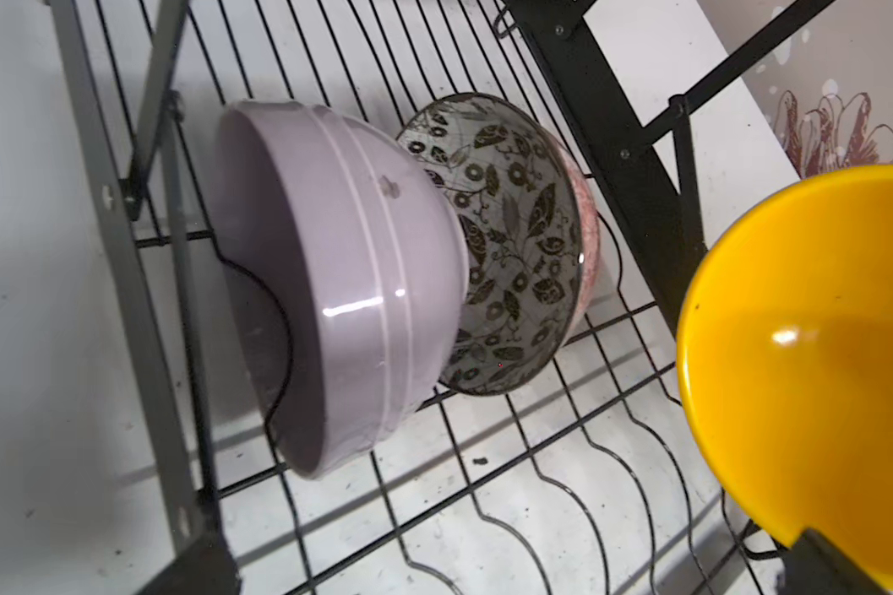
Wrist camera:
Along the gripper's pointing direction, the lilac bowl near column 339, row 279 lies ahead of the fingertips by 2.4 inches.
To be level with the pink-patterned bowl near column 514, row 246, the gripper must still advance 7.3 inches.
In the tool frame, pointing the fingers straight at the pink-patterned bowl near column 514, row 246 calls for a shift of 0.3 inches right and 1.7 inches down.
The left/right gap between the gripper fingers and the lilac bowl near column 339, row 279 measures 1.6 inches left.
